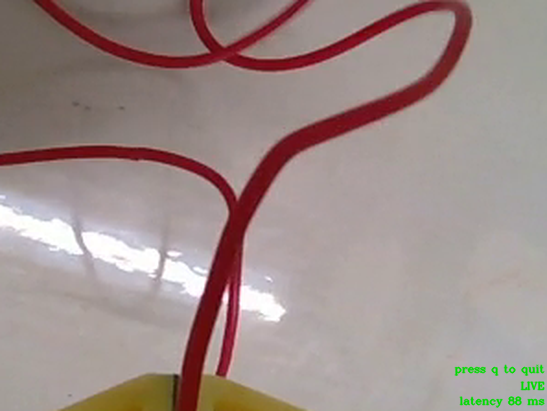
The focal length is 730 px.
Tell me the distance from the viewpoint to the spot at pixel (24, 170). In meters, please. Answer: 0.113 m, roughly.
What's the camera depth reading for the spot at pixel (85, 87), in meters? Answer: The camera is 0.111 m from the spot at pixel (85, 87).
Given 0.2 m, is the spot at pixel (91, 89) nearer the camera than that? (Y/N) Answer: Y
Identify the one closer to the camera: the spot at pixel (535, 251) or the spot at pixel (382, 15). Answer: The spot at pixel (382, 15) is closest.
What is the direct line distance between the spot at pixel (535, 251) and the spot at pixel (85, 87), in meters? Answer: It comes to 0.106 m.
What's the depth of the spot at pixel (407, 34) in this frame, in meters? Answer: It's 0.128 m away.
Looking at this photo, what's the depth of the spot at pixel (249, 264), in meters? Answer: That's 0.140 m.
